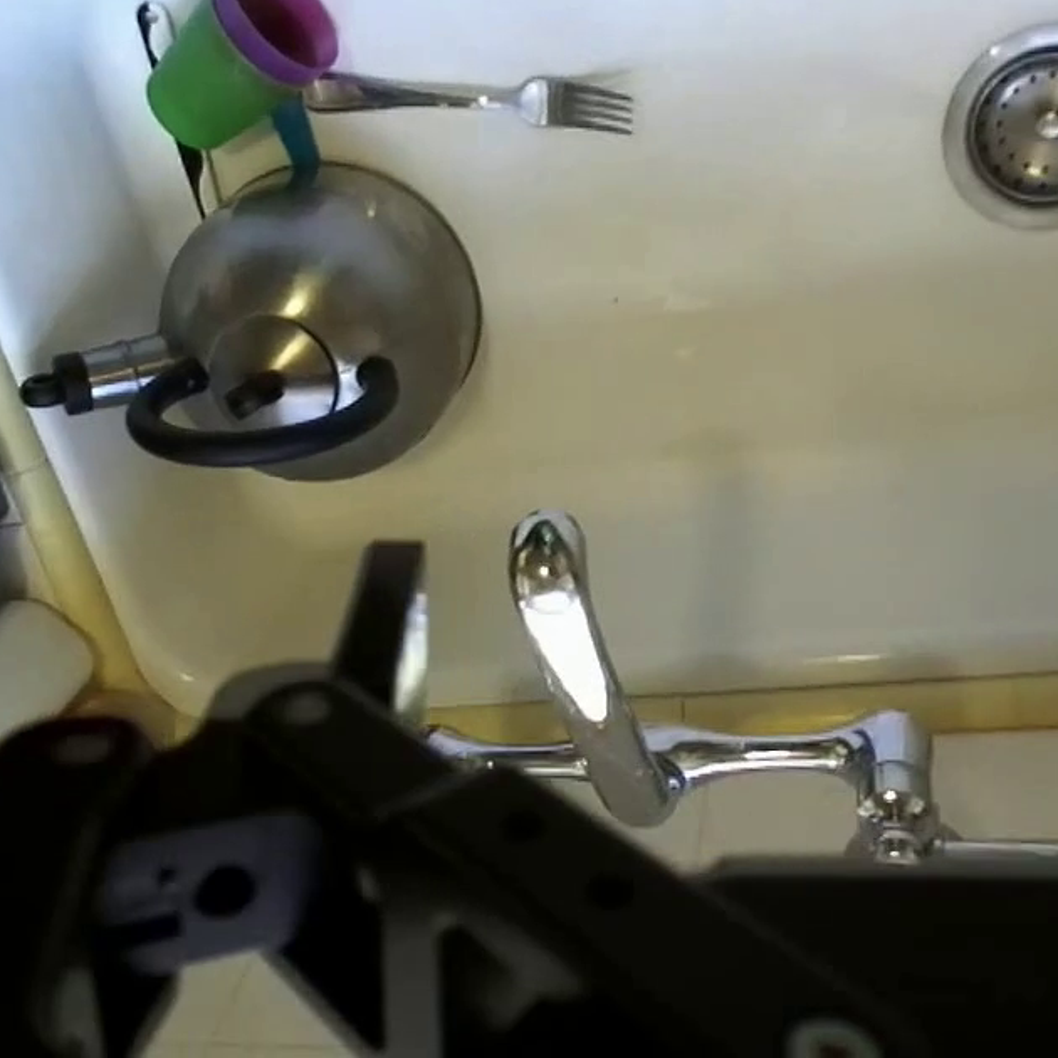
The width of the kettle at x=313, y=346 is 17 cm.
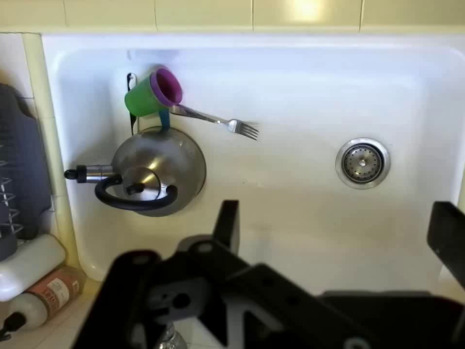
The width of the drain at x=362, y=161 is 11 cm.
